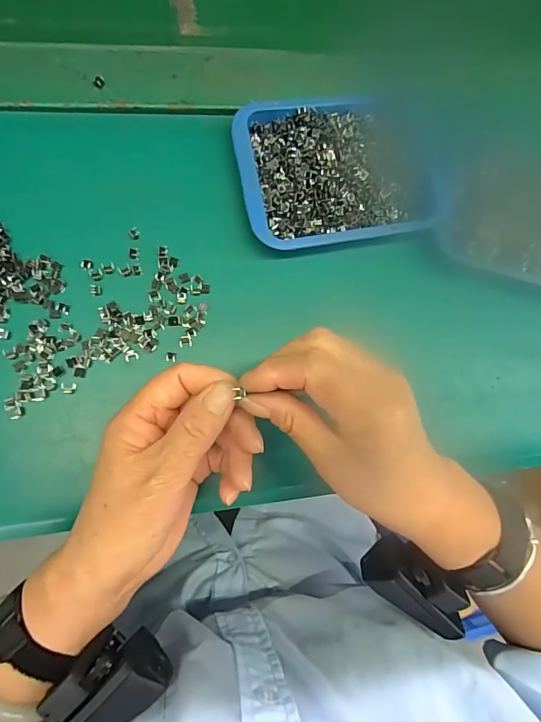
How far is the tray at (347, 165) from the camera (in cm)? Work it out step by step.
Endpoints: (238, 175), (438, 175)
True size ~ 15.6 cm
Apparent size = 438 - 238 = 200 px
Focal length ~ 420 px
Distance from the camera = focal length * true size / apparent size = 420 * 15.6 / 200 = 32.8 cm
